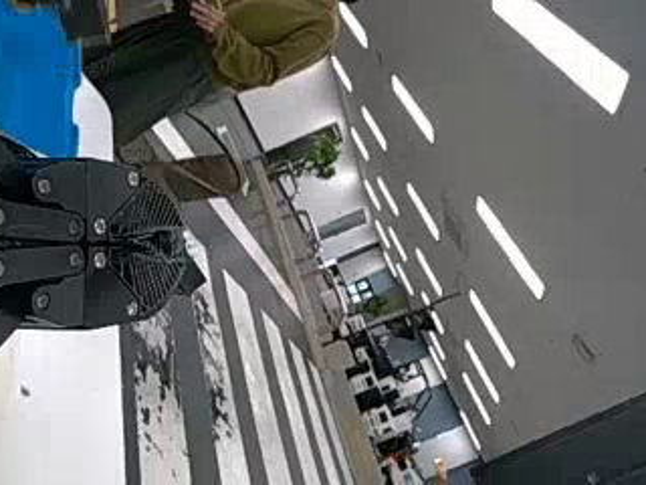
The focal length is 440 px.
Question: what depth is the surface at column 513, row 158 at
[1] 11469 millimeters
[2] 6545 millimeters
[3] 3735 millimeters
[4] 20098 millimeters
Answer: 3

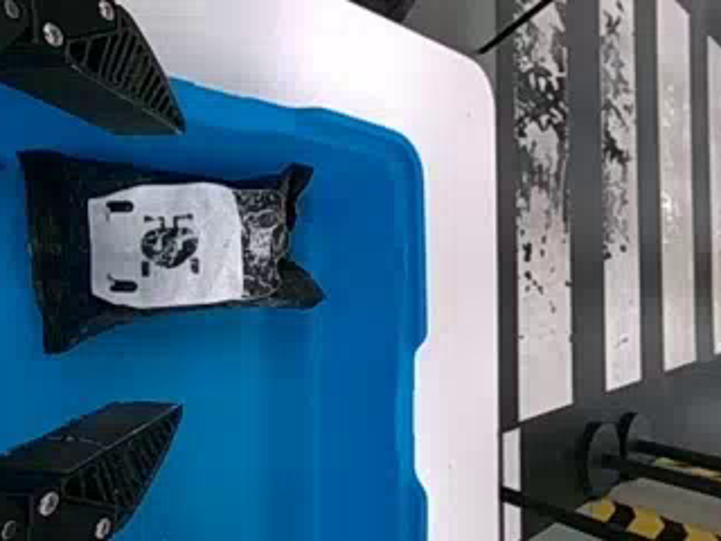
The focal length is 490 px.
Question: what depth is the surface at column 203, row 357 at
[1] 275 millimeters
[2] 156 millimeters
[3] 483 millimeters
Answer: 1

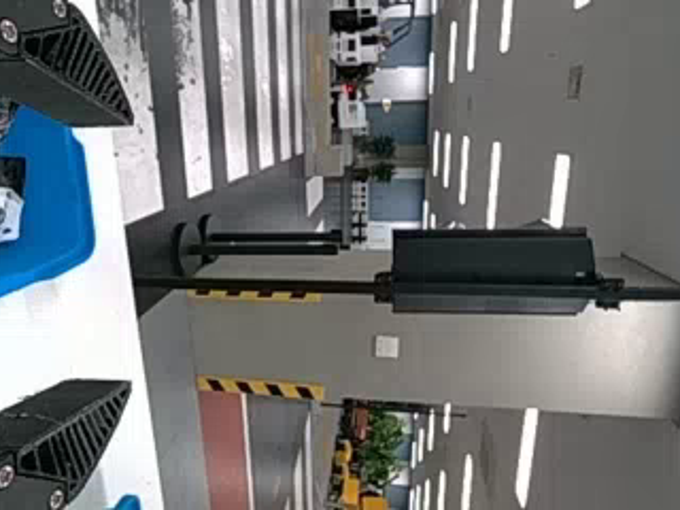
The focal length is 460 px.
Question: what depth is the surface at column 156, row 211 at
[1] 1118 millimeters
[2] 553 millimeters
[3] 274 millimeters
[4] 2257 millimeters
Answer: 4

